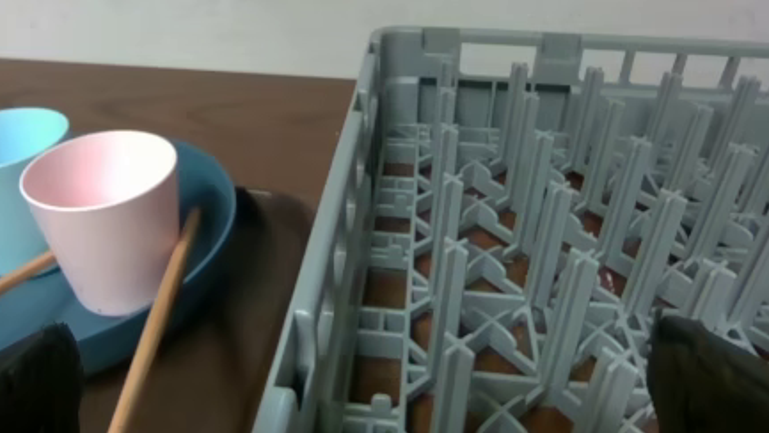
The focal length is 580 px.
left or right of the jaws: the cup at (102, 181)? left
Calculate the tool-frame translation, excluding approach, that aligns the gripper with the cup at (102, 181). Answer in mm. 144 mm left; 76 mm down
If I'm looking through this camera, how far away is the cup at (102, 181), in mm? roughly 328 mm
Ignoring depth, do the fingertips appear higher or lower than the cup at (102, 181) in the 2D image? lower
